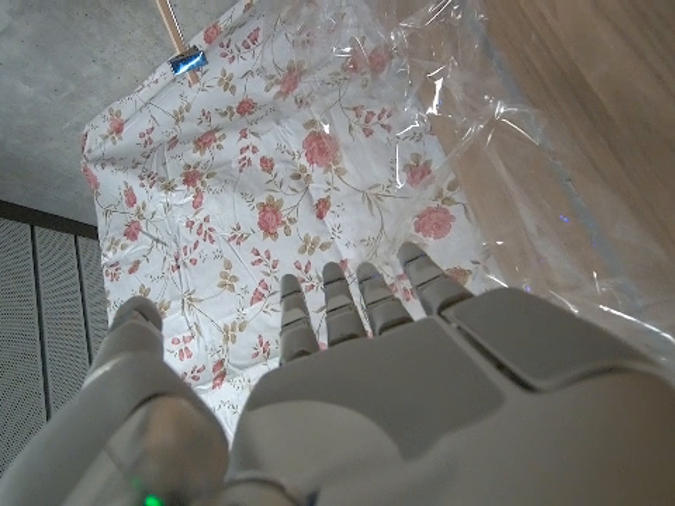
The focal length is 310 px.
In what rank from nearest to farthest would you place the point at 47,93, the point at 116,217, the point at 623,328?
the point at 623,328 < the point at 116,217 < the point at 47,93

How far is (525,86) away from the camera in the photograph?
29.6 centimetres

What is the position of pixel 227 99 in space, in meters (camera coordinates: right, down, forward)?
(-0.294, -0.371, 0.797)

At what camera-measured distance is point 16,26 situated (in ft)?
2.365

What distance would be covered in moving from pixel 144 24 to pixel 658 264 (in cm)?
116.6

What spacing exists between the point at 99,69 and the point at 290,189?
0.786 m

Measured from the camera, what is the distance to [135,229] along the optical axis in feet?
2.546

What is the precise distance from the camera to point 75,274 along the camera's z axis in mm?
1382

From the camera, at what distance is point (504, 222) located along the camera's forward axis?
45.5 cm

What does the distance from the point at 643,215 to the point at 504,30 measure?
0.175 m

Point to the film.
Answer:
[585, 241]

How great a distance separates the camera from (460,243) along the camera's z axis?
1.880 feet

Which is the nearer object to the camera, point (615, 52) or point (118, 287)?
point (615, 52)

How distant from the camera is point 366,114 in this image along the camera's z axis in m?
0.671

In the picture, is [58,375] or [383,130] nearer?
[383,130]

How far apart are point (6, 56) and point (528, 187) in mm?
1267

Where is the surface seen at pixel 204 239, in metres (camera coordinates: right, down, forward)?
(-0.317, -0.029, 0.705)

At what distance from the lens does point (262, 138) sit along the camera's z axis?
72.2cm
